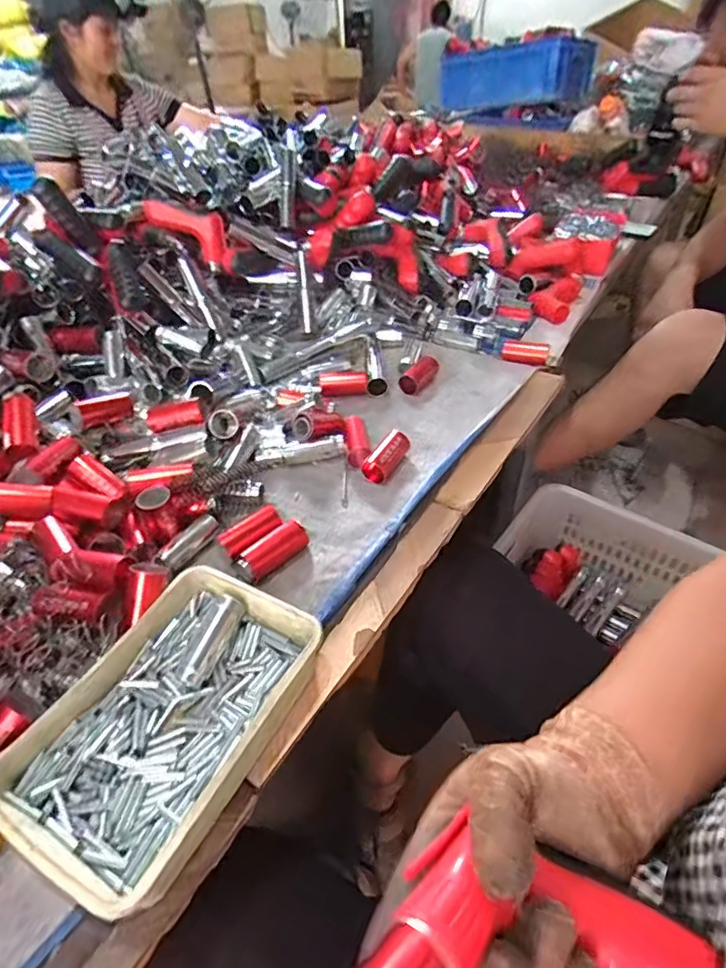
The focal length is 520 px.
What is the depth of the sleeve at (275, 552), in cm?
48.7
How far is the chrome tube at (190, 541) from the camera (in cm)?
49.1
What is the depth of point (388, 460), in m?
0.550
